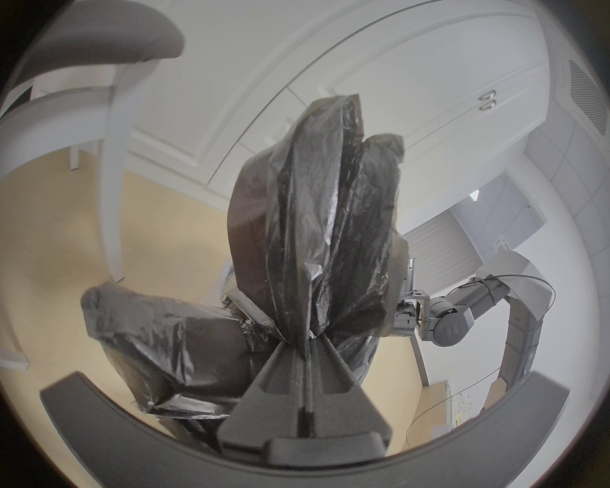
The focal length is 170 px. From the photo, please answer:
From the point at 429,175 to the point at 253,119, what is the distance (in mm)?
715

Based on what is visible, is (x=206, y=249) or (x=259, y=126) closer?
(x=259, y=126)

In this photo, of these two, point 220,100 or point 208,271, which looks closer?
point 220,100

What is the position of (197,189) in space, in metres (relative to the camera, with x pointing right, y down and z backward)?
(-0.351, -0.178, -0.469)

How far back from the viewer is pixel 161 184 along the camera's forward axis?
0.41 meters

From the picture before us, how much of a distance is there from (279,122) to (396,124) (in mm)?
343

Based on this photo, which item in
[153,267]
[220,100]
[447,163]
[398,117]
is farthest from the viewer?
[447,163]

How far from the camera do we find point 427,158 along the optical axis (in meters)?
0.51

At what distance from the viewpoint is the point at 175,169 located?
1.259 feet

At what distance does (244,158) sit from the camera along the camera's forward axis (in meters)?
0.42

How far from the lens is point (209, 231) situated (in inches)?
19.59

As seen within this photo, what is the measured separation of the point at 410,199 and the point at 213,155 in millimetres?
833

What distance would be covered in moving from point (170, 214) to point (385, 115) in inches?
26.93

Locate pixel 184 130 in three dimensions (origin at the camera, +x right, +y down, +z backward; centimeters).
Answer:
(-29.8, -28.2, -30.4)

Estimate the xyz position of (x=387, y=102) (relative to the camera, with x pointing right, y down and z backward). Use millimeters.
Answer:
(221, -379, -334)

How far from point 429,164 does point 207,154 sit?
0.79 meters

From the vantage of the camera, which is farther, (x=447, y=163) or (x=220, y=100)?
(x=447, y=163)

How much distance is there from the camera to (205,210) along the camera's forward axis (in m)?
0.52

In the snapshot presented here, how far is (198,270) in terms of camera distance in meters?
0.41

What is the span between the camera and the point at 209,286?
416mm

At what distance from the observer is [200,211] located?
1.642ft

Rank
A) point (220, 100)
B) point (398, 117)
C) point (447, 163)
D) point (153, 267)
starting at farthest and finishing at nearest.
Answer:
point (447, 163), point (398, 117), point (153, 267), point (220, 100)

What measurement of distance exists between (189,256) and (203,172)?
9.76 inches
